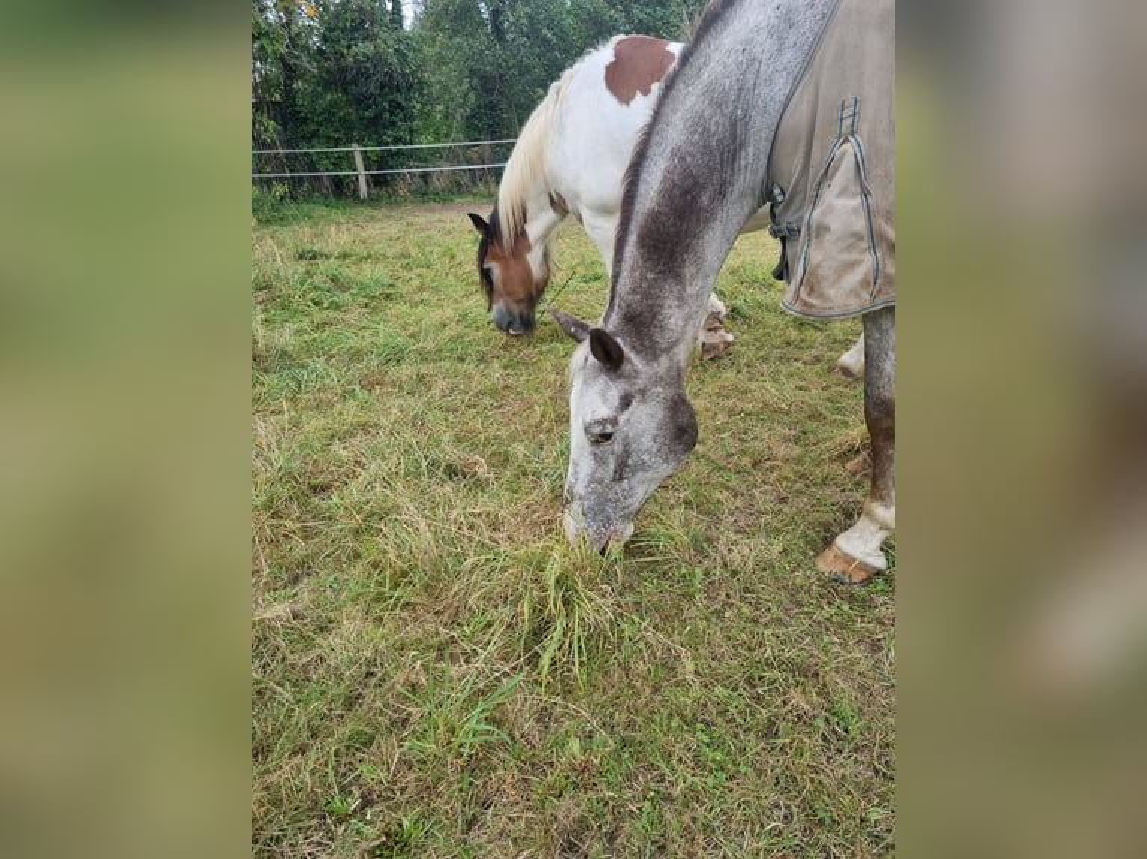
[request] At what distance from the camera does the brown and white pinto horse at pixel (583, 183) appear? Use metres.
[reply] 3.24m
